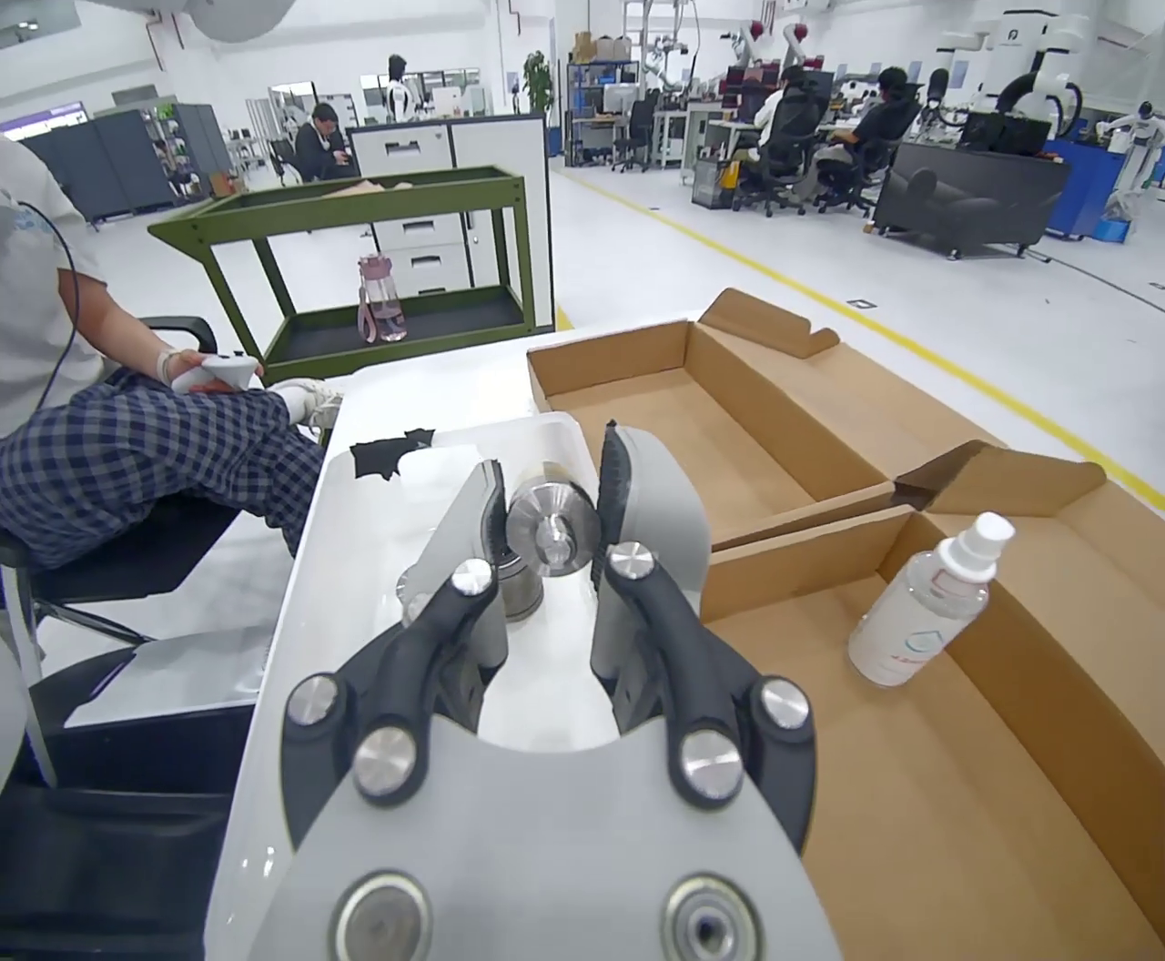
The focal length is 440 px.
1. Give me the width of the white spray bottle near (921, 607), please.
Approx. 41 mm.
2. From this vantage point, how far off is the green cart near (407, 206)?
Approx. 844 mm.
